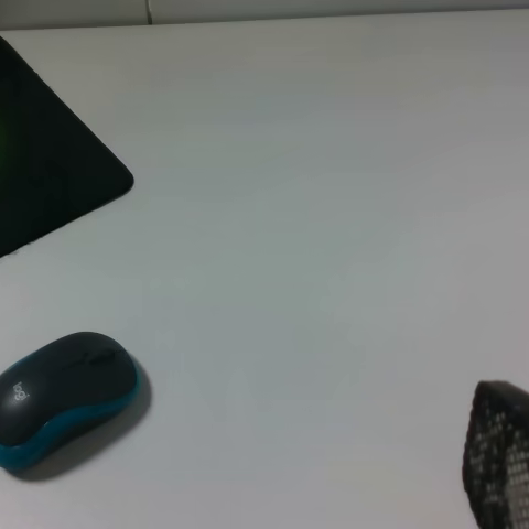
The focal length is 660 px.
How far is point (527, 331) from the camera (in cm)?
41.4
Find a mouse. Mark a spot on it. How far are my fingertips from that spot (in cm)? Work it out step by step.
Where the fingertips would meet: at (209, 439), depth: about 12.0 cm
Mouse: at (64, 390), depth: about 37.3 cm
Ahead = object depth - fingertip depth = 37.3 - 12.0 = 25.3 cm
Right of the fingertips: about -7.1 cm
Down from the fingertips: about 3.8 cm
Total distance = sqrt(ahead^2 + right^2 + down^2) = sqrt(25.3^2 + (-7.1)^2 + 3.8^2) = 26.6 cm
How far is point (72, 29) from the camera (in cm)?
65.9
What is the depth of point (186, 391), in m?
0.406
